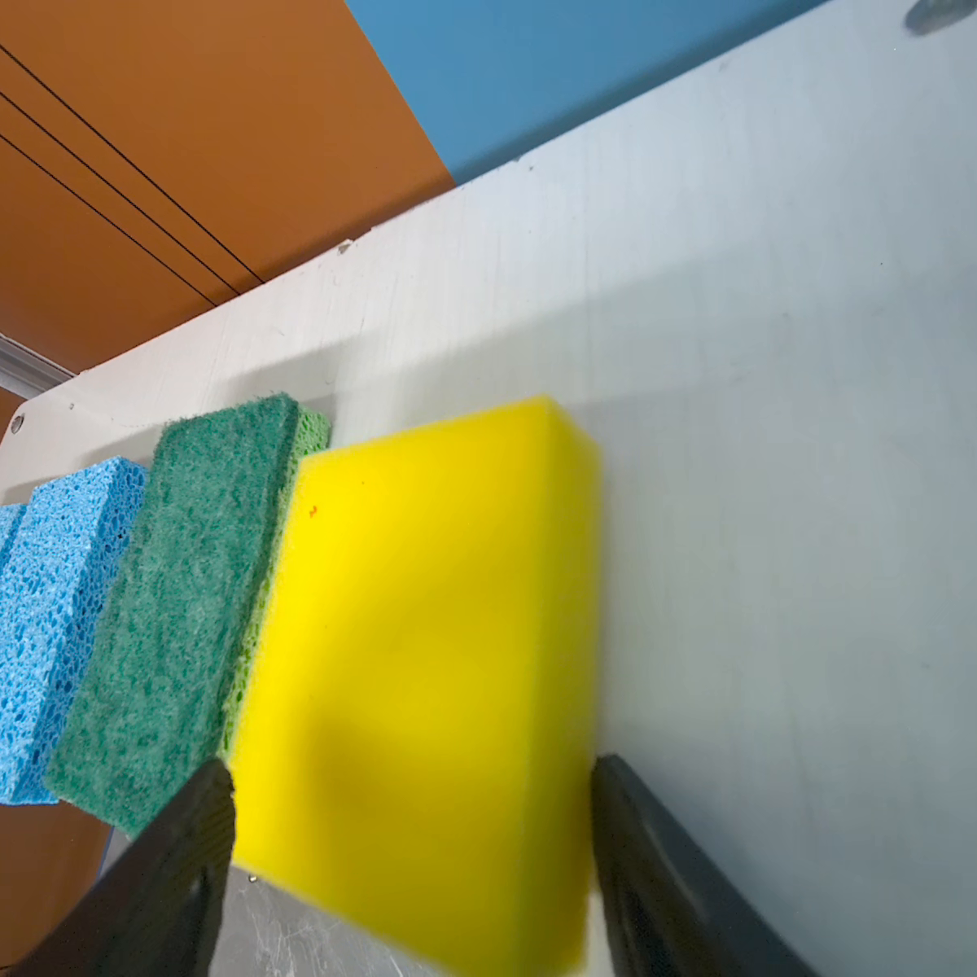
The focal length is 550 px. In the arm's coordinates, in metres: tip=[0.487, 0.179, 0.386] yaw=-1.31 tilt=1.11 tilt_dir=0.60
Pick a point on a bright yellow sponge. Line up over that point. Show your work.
Bright yellow sponge: pixel (409, 764)
Spot straight below the gripper: (403, 786)
Gap right in the picture ≈ 0.003 m
Gap up in the picture ≈ 0.002 m
Picture right, in the arm's axes = (cos(yaw), sin(yaw)) = (cos(-1.31), sin(-1.31)) = (0.258, -0.966)
Picture up, in the arm's axes = (-sin(yaw), cos(yaw)) = (0.966, 0.258)
Move = gap right × picture right + gap up × picture up = 0.003 × (0.258, -0.966) + 0.002 × (0.966, 0.258) = (0.003, -0.002) m
Target = tip + move = (0.487, 0.179) + (0.003, -0.002) = (0.490, 0.177) m
Distance to move = √(0.003² + (-0.002)²) = 0.004 m
Already lined up (within 0.02 m)? 0.004 < 0.02, so yes
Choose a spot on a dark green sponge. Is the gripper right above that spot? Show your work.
Dark green sponge: pixel (143, 730)
Spot straight below the gripper: (403, 786)
Gap right in the picture ≈ -0.088 m
Gap up in the picture ≈ 0.015 m
Picture right, in the arm's axes = (cos(yaw), sin(yaw)) = (cos(-1.31), sin(-1.31)) = (0.258, -0.966)
Picture up, in the arm's axes = (-sin(yaw), cos(yaw)) = (0.966, 0.258)
Move = gap right × picture right + gap up × picture up = -0.088 × (0.258, -0.966) + 0.015 × (0.966, 0.258) = (-0.008, 0.089) m
Target = tip + move = (0.487, 0.179) + (-0.008, 0.089) = (0.479, 0.268) m
Distance to move = √((-0.008)² + 0.089²) = 0.089 m
Lined up (within 0.02 m)? 0.089 ≥ 0.02, so no
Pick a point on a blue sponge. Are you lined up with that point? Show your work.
Blue sponge: pixel (29, 659)
Spot straight below the gripper: (403, 786)
Gap right in the picture ≈ -0.176 m
Gap up in the picture ≈ 0.046 m
Picture right, in the arm's axes = (cos(yaw), sin(yaw)) = (cos(-1.31), sin(-1.31)) = (0.258, -0.966)
Picture up, in the arm's axes = (-sin(yaw), cos(yaw)) = (0.966, 0.258)
Move = gap right × picture right + gap up × picture up = -0.176 × (0.258, -0.966) + 0.046 × (0.966, 0.258) = (-0.001, 0.182) m
Target = tip + move = (0.487, 0.179) + (-0.001, 0.182) = (0.486, 0.361) m
Distance to move = √((-0.001)² + 0.182²) = 0.182 m
Lined up (within 0.02 m)? 0.182 ≥ 0.02, so no
